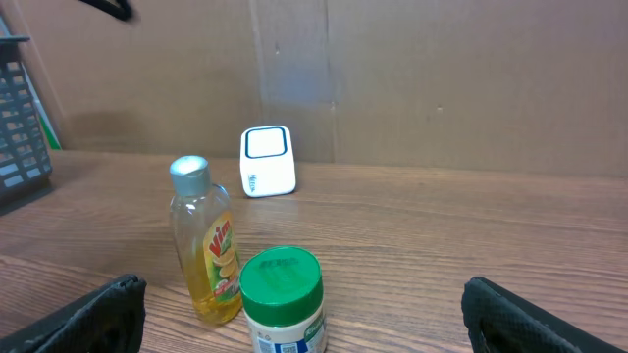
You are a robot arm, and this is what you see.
(1) How far back from the lens is the point at (x=413, y=309)?
(a) 31.2 cm (b) 14.5 cm (c) 67.4 cm (d) 145.6 cm
Solution: (a)
(2) what depth is the point at (x=135, y=293) at
(a) 9.1 cm (b) 16.1 cm
Solution: (a)
(3) Given 3 cm, is the point at (x=500, y=292) nearer the camera than that?
(a) No (b) Yes
Solution: (a)
(4) Say which is nearer to the lens: the point at (x=387, y=315) or the point at (x=514, y=126).
(a) the point at (x=387, y=315) (b) the point at (x=514, y=126)
Solution: (a)
(5) Tell me which of the point at (x=515, y=169) and the point at (x=45, y=80) is more distant from the lens.
(a) the point at (x=515, y=169) (b) the point at (x=45, y=80)
Solution: (b)
(6) If you stretched a string from the point at (x=514, y=126) straight to the point at (x=135, y=293), how long would it be?
(a) 90.9 cm (b) 26.3 cm (c) 60.2 cm (d) 39.8 cm
Solution: (c)
